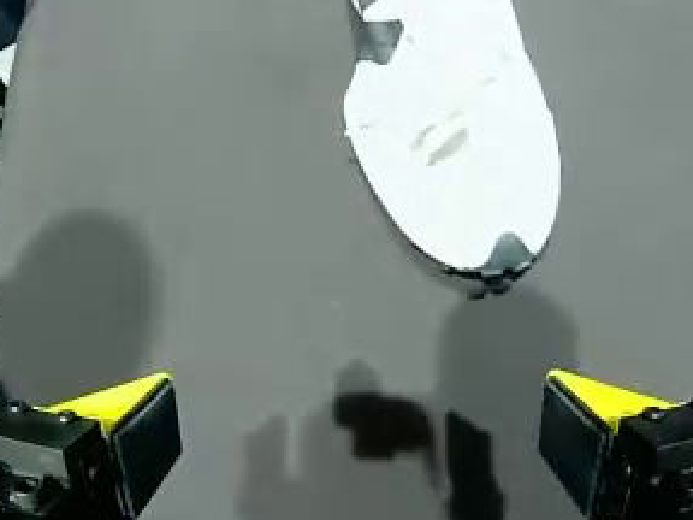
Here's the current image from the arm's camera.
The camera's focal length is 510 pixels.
depth of the point at (436, 87) ... 23 cm
depth of the point at (208, 42) ... 35 cm
depth of the point at (511, 309) ... 27 cm
depth of the point at (107, 46) ... 36 cm
